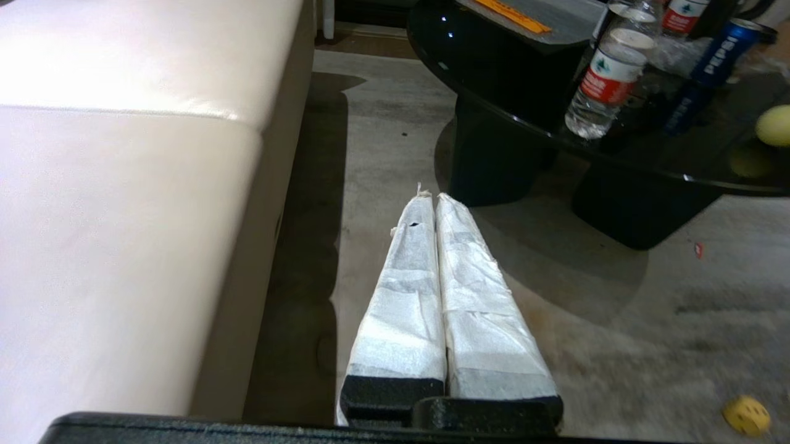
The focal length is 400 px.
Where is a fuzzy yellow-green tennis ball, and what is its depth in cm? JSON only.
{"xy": [775, 125], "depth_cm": 62.8}
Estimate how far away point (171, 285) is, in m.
0.349
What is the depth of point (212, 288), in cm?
36.6
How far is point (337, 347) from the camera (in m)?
0.777
